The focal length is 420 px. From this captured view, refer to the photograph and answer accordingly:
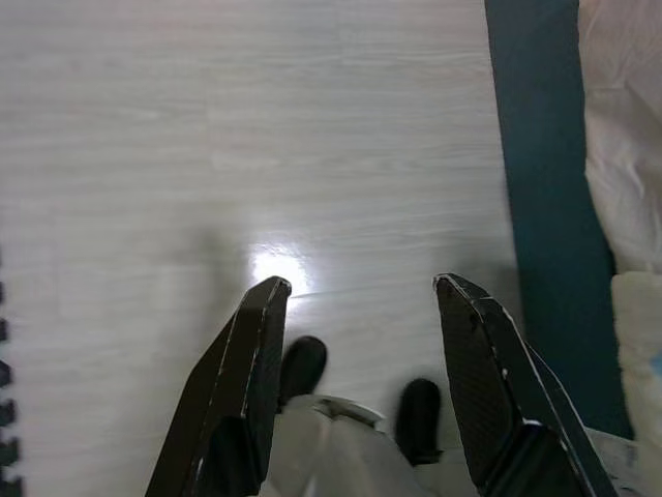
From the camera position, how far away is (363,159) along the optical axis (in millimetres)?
673

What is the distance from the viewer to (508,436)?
0.229ft

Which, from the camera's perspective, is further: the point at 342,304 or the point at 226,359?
the point at 342,304

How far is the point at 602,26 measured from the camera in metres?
0.515

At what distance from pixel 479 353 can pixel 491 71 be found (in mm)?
791

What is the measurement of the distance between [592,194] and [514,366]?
57.9cm

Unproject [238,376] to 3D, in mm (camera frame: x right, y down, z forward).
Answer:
(-17, 23, 73)

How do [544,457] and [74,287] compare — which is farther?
[74,287]

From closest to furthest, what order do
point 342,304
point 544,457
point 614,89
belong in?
point 544,457 < point 614,89 < point 342,304

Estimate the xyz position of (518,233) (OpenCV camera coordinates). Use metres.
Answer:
(0.326, -0.024, 0.748)

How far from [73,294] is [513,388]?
0.671m

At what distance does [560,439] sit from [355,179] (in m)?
0.621

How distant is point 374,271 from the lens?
67.3 centimetres

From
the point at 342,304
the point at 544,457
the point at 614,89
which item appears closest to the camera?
the point at 544,457

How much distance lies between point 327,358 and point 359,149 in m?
0.334

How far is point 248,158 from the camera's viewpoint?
0.649 metres

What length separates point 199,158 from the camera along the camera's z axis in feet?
2.095

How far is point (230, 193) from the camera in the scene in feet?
2.120

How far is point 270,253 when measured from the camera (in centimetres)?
65.5

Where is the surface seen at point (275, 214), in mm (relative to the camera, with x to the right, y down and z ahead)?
(-94, -50, 657)

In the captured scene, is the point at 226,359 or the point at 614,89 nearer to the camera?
the point at 226,359

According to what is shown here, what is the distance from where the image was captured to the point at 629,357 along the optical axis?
47.1cm

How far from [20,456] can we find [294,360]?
40.0 cm
